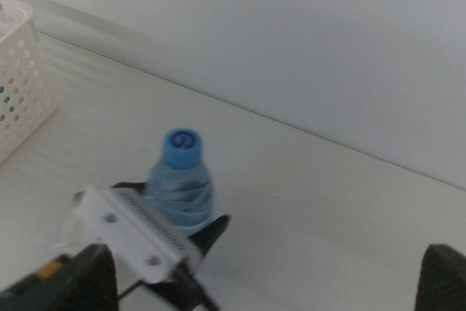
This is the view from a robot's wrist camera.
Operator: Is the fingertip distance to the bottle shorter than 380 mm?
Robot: yes
